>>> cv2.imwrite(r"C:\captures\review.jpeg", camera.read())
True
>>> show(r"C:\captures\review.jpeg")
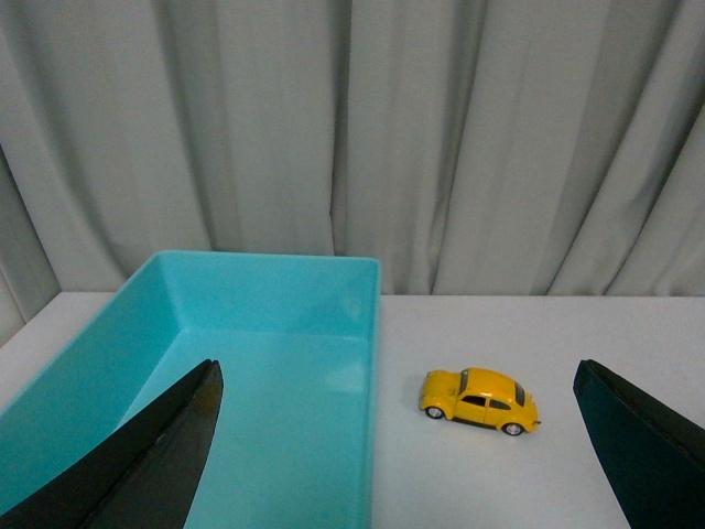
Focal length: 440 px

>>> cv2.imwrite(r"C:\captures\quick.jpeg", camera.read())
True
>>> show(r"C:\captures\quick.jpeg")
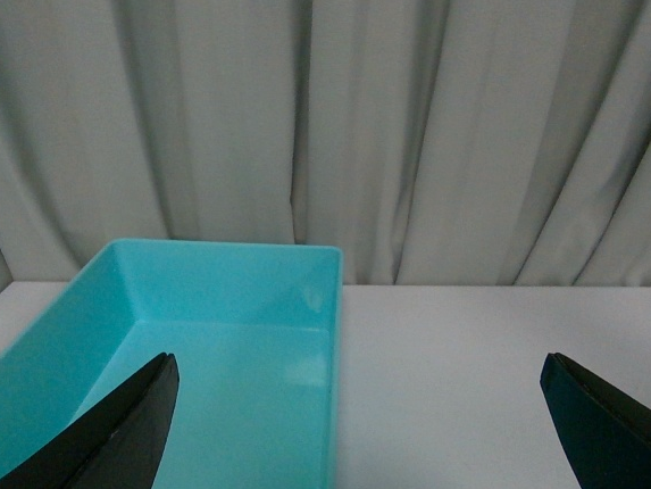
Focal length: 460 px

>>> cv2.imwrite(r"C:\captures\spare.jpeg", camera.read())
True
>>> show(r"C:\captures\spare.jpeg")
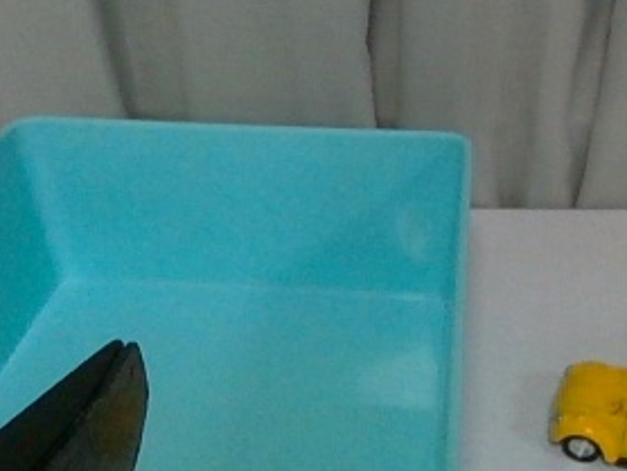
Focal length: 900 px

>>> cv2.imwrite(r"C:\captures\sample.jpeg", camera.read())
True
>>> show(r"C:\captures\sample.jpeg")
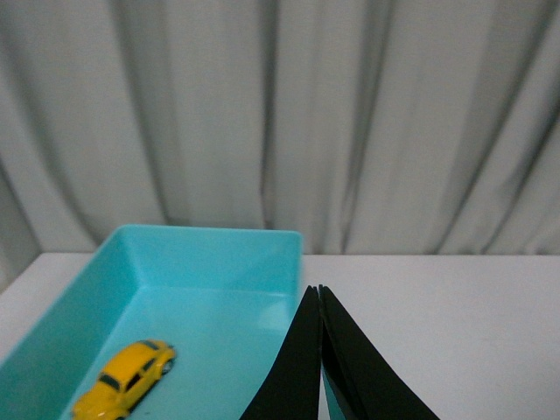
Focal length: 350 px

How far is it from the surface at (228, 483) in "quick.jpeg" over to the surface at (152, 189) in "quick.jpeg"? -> approximately 12 inches
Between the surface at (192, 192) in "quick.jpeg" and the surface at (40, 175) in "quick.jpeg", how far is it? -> approximately 7 inches
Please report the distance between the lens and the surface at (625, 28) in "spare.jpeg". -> approximately 18 inches
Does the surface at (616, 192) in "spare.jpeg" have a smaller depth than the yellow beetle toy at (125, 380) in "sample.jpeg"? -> no
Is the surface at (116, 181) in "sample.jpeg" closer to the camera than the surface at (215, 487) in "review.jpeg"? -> no
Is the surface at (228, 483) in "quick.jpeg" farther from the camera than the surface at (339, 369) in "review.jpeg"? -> no
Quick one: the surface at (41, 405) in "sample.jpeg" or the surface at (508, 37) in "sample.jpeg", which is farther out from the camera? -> the surface at (508, 37) in "sample.jpeg"
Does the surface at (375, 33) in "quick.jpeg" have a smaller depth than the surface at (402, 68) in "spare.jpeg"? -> yes
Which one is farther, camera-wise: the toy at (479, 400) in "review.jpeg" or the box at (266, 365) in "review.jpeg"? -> the box
